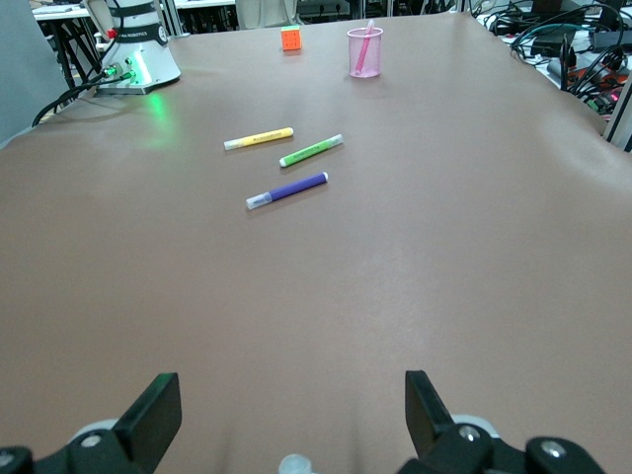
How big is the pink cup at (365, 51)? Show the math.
Real size: about 12.0 cm
Endpoints: (365, 27), (367, 76)
Size in the image = sqrt((367 - 365)^2 + (76 - 27)^2) = 49 px
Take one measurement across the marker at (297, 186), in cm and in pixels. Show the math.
Real size: about 13.0 cm
Endpoints: (247, 205), (327, 176)
Size in the image = sqrt((327 - 247)^2 + (205 - 176)^2) = 85 px
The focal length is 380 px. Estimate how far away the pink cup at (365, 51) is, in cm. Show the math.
Distance = focal length * real size / size in the image = 380 * 12.0 / 49 = 93.1 cm
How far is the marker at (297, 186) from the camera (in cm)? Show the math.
Distance = focal length * real size / size in the image = 380 * 13.0 / 85 = 58.1 cm
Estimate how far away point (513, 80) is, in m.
0.882
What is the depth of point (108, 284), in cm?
45.4
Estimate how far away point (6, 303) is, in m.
0.442
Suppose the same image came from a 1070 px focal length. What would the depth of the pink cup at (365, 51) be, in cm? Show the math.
Distance = focal length * real size / size in the image = 1070 * 12.0 / 49 = 262.0 cm
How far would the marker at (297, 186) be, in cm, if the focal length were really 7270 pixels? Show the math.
Distance = focal length * real size / size in the image = 7270 * 13.0 / 85 = 1111.9 cm
